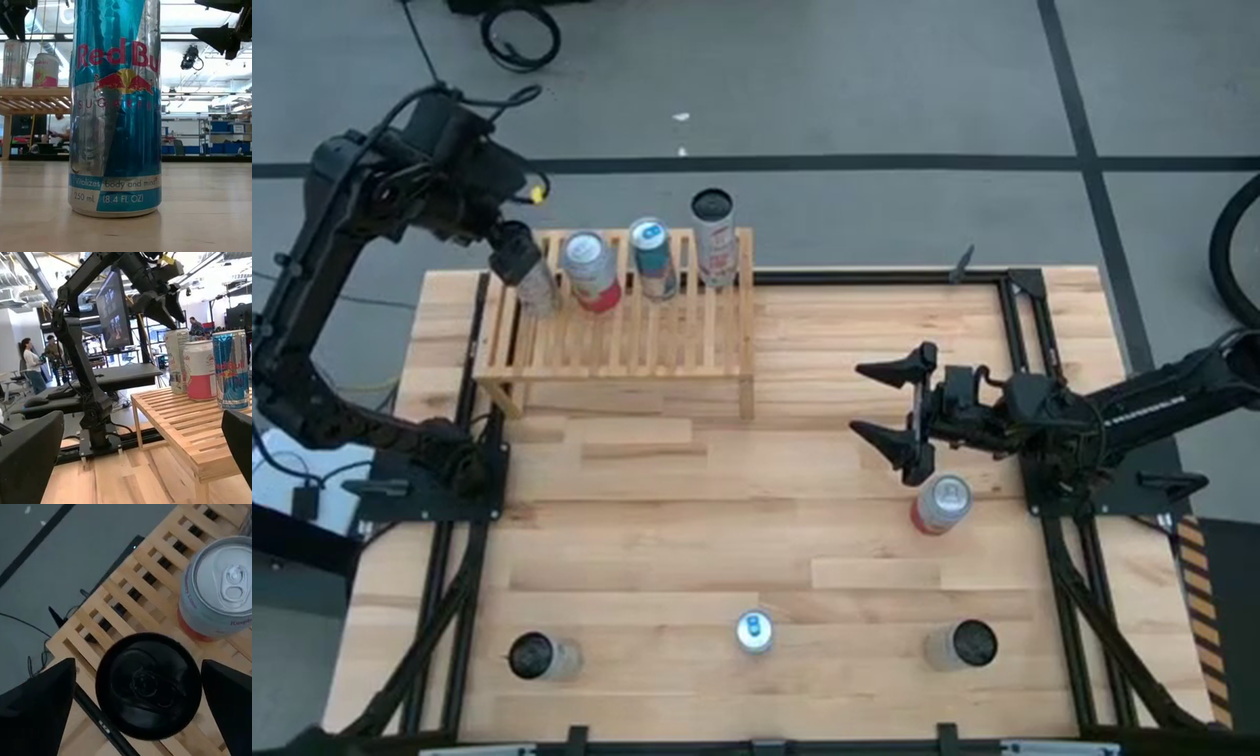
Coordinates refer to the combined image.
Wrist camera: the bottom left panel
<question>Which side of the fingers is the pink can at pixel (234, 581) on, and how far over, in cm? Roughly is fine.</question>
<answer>right by 6 centimeters</answer>
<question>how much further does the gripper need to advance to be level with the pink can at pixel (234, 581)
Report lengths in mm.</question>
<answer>approx. 47 millimeters</answer>
